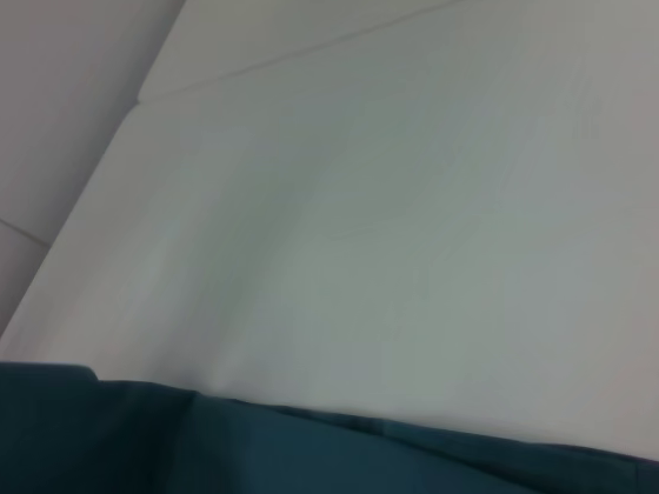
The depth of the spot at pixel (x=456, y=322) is 39 cm.
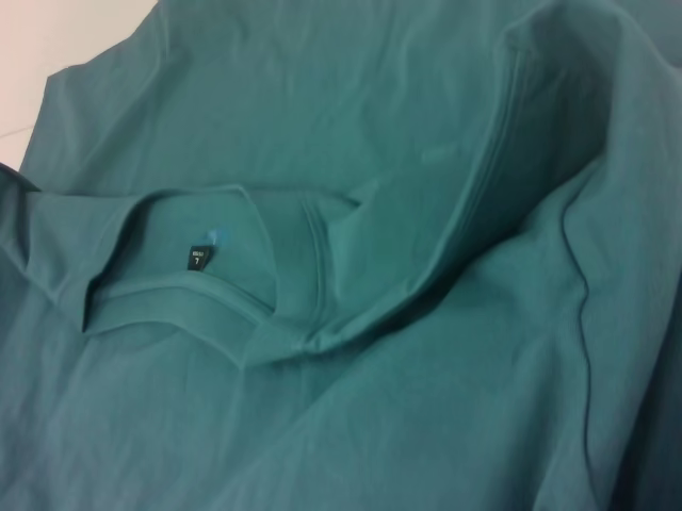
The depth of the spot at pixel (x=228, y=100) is 42 cm.
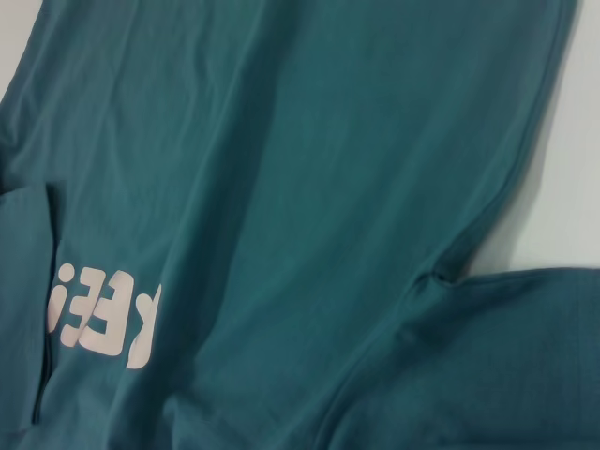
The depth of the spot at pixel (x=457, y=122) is 25 cm.
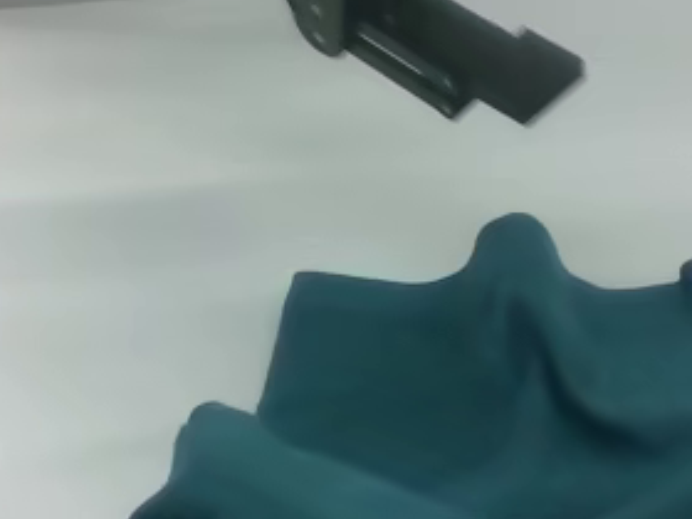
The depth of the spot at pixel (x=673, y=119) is 58 cm.
